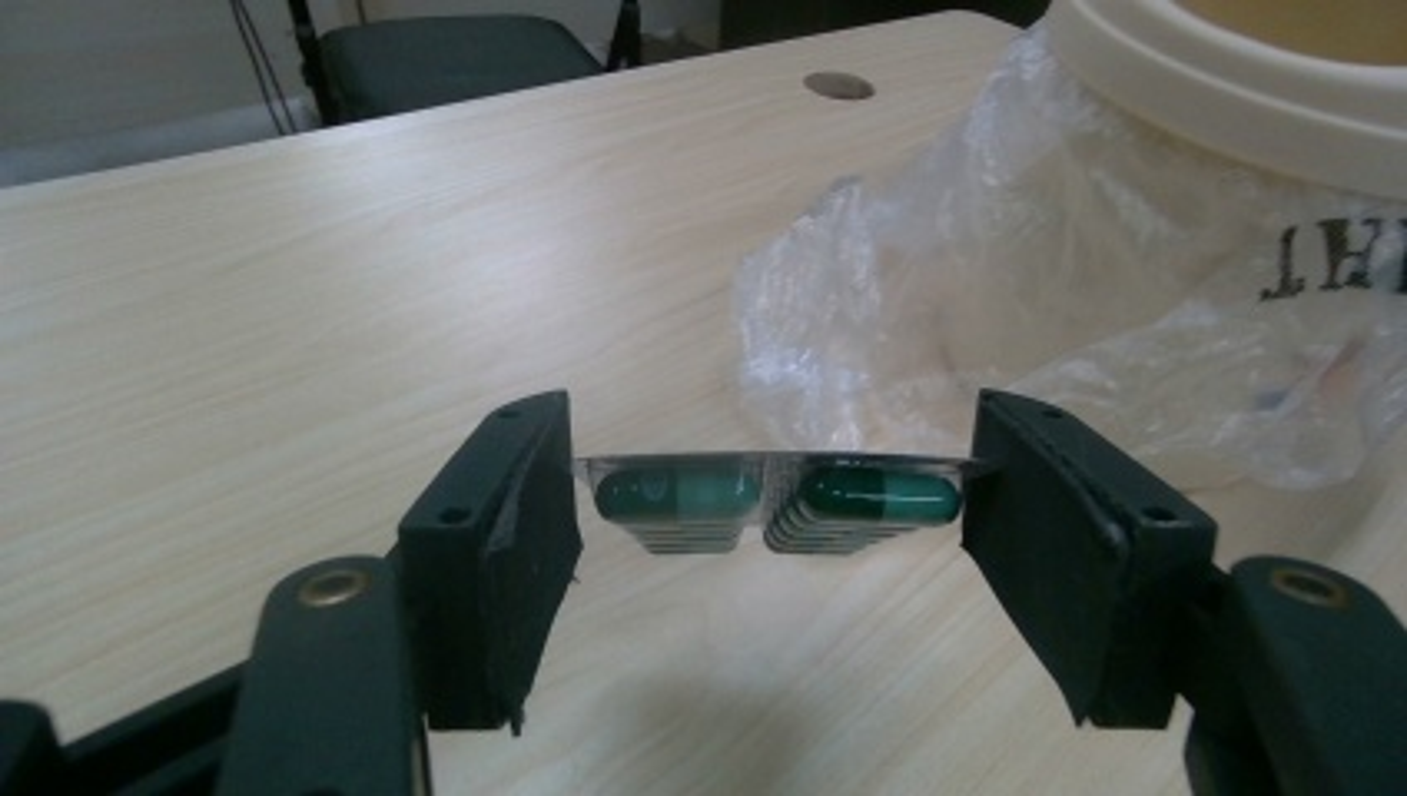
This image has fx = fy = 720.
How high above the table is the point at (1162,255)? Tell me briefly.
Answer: The point at (1162,255) is 3.5 inches above the table.
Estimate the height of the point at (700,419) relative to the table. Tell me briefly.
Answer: The point at (700,419) is 0.0 inches above the table.
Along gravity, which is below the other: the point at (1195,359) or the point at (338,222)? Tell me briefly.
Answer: Of the point at (1195,359) and the point at (338,222), the point at (338,222) is lower.
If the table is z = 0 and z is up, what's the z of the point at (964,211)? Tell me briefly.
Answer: Measured up from the table, the point at (964,211) is at 2.8 inches.
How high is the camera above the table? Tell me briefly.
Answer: The lens's height over the table is 7.4 inches.
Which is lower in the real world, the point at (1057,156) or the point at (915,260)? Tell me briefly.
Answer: The one that's lower is the point at (915,260).
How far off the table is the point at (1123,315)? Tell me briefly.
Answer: The point at (1123,315) is 2.7 inches above the table.
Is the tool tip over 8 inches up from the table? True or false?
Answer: false
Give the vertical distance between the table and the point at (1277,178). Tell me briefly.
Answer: The point at (1277,178) is 4.6 inches above the table.
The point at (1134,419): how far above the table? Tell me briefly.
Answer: The point at (1134,419) is 2.1 inches above the table.
